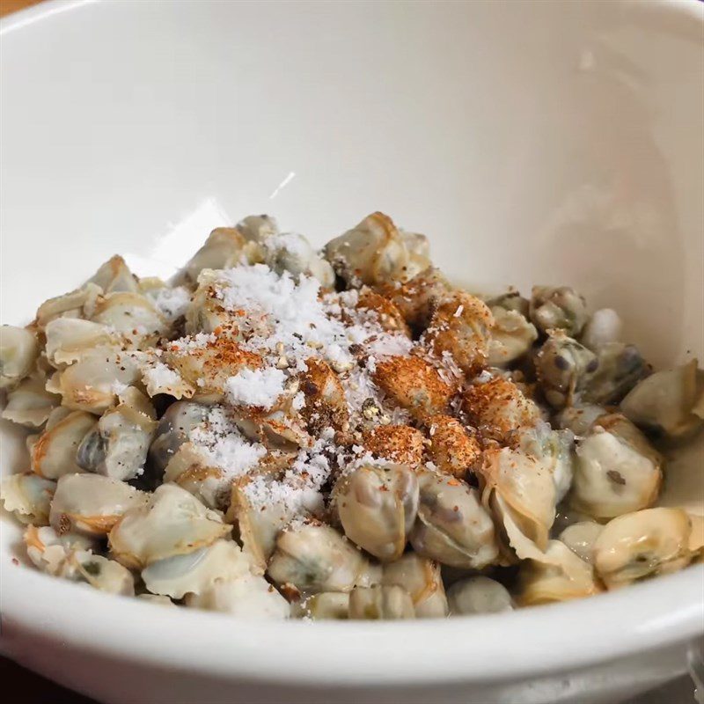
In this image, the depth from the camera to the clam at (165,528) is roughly 287 mm.
